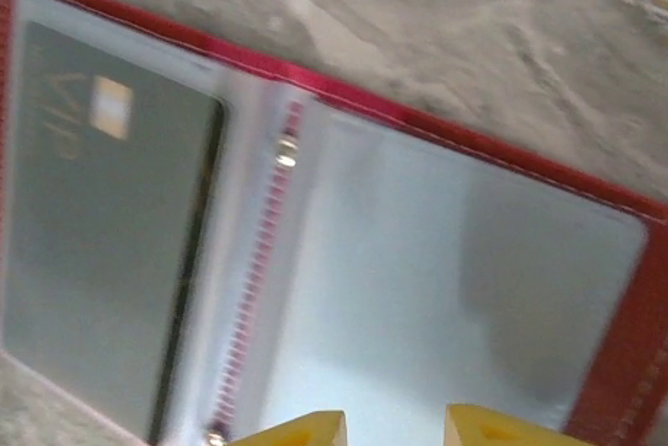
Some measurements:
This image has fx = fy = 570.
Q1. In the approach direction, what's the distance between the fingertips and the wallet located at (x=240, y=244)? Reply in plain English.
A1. The approach-axis offset between the TCP and the wallet located at (x=240, y=244) is 4.0 centimetres.

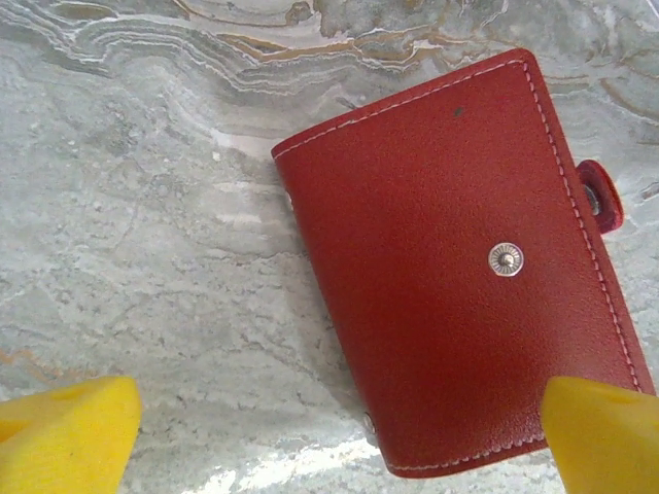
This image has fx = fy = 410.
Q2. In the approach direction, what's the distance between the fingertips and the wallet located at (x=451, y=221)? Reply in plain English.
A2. The approach-axis offset between the TCP and the wallet located at (x=451, y=221) is 3.3 centimetres.

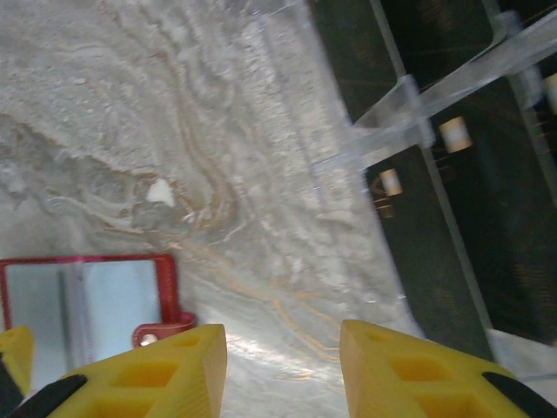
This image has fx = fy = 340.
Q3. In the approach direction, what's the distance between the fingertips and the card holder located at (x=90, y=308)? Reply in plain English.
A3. The approach-axis offset between the TCP and the card holder located at (x=90, y=308) is 12.8 centimetres.

